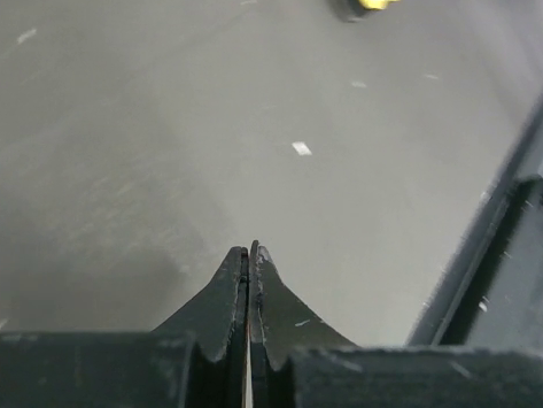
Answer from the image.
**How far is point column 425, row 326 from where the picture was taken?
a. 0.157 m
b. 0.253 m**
b.

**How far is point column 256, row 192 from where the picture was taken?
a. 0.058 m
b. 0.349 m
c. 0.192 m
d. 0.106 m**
c.

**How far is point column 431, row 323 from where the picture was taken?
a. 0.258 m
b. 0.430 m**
a.

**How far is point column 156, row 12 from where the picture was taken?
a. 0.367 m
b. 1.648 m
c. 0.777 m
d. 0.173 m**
d.

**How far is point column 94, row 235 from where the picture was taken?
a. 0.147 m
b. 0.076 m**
a.

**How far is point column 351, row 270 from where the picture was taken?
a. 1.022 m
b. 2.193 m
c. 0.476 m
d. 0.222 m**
d.

